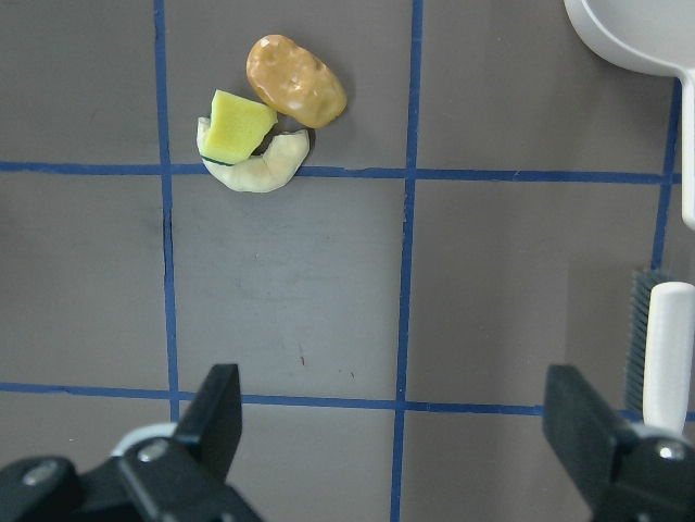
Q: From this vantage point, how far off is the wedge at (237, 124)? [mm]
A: I'd say 425mm.
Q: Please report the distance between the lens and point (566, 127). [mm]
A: Its depth is about 472mm.
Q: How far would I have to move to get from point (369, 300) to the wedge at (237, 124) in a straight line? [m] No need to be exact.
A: Straight line: 0.20m.
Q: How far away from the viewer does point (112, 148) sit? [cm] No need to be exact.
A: It's roughly 49cm from the lens.
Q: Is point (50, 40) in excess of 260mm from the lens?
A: Yes
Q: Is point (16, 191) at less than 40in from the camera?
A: Yes
